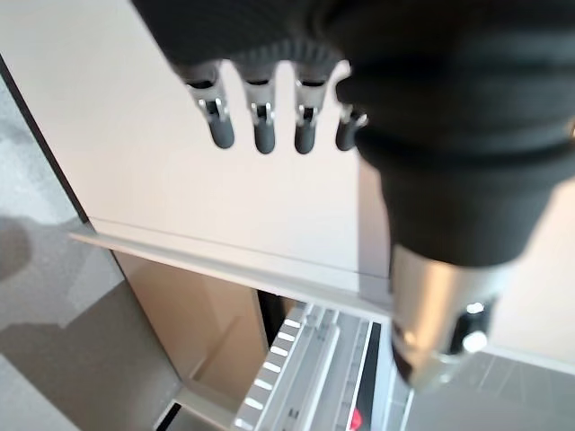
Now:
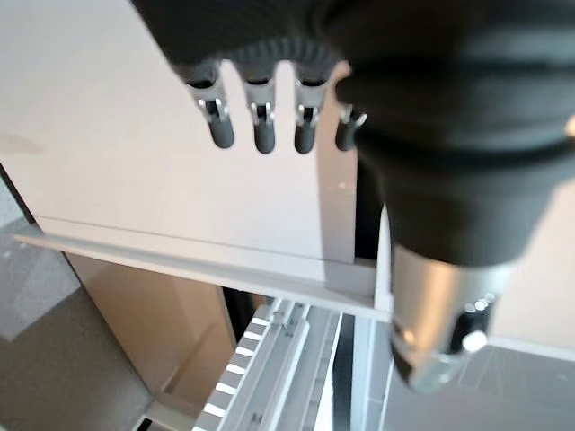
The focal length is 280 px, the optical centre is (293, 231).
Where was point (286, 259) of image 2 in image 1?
[322, 269]
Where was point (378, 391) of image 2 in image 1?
[402, 394]
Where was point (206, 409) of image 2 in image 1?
[246, 402]
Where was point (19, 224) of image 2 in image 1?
[74, 223]
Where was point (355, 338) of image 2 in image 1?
[380, 344]
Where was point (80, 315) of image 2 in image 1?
[122, 306]
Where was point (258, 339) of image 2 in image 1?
[292, 341]
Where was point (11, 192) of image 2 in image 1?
[67, 194]
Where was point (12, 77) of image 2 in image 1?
[77, 94]
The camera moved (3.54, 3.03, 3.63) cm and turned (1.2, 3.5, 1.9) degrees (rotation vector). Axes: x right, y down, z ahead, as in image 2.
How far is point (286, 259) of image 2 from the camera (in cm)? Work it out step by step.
In image 1: (322, 269)
Lens distortion: small
With the camera's turn undone = (322, 269) rotated by (-1.2, -3.5, -1.9) degrees = (306, 274)
Shift in x = 306 − 286 = 20 px
Pixels from centre = 306 − 293 = 13 px
Depth = (focal length × move right − pixels from centre × move ahead) / shift = (280 × 3.54 − 13 × 3.63) / 20 = (991.2 − 47.19) / 20 = 944.01 / 20 = 47.2 cm
